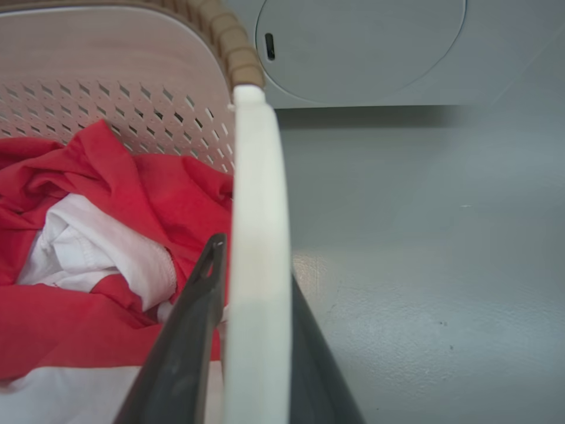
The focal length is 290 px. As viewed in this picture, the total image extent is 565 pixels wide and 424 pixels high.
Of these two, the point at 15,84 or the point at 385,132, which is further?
the point at 385,132

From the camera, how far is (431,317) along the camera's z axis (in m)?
0.186

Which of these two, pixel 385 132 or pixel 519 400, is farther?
pixel 385 132

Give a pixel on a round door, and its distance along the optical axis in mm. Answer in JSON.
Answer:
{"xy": [358, 47], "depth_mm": 206}

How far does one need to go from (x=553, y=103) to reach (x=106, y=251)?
32.7 cm

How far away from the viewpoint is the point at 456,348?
17.8 centimetres

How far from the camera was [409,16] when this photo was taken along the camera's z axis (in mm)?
187

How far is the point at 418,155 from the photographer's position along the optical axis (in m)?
0.229

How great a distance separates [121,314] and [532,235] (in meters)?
0.256

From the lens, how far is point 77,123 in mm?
170

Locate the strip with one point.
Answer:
[254,206]

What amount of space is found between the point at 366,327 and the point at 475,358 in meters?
0.064

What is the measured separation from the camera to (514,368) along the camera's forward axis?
0.562ft

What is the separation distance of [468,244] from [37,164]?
278 mm

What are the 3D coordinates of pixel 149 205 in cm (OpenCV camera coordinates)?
(-7.4, -0.4, 15.6)

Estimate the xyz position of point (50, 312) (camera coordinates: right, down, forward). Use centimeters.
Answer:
(-12.0, 5.2, 13.4)

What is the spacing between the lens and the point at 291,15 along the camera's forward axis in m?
0.184

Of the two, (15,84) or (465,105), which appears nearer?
(15,84)

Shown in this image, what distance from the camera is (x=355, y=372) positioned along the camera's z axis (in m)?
0.177
